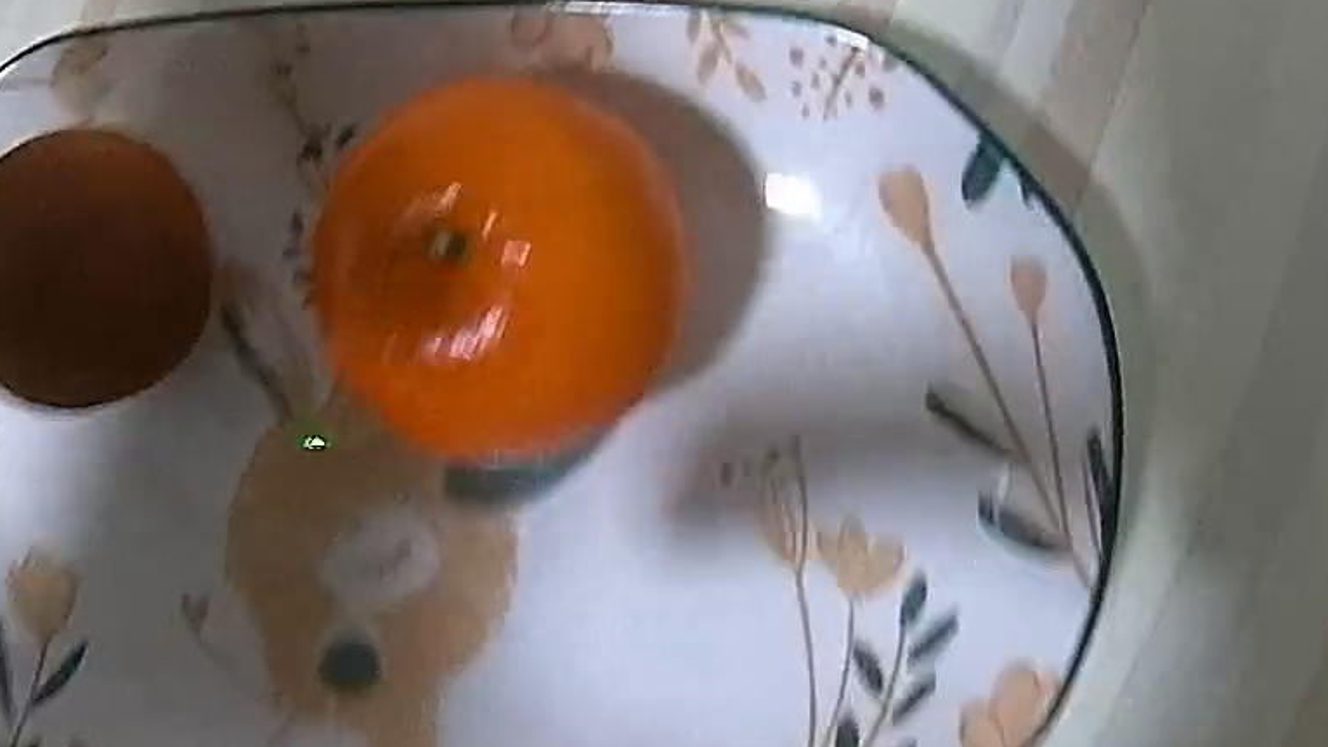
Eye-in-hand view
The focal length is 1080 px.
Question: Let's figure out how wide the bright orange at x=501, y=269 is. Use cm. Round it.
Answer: 6

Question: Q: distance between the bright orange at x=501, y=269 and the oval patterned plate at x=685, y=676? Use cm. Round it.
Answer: 8

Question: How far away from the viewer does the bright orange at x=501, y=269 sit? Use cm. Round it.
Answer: 15

